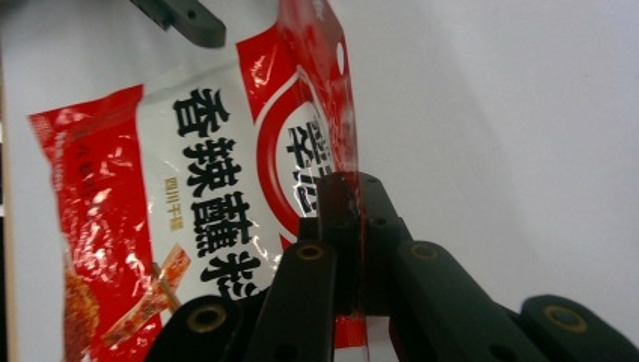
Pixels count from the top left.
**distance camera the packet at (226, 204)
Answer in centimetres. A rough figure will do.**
15 cm.

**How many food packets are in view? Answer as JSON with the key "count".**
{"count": 1}

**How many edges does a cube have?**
A cube has 12 edges.

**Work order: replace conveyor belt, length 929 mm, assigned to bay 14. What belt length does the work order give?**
The belt length is 929 mm.

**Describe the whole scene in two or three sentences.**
A glossy packet with bold black Chinese characters is on the left, with its right edge between the dark jaws of a gripper. The surface behind it is plain and pale, and most of the right side is empty. Part of another dark object shows at the top left.

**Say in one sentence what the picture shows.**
A dark gripper is at a shiny food packet with large Chinese writing, over a plain pale surface.

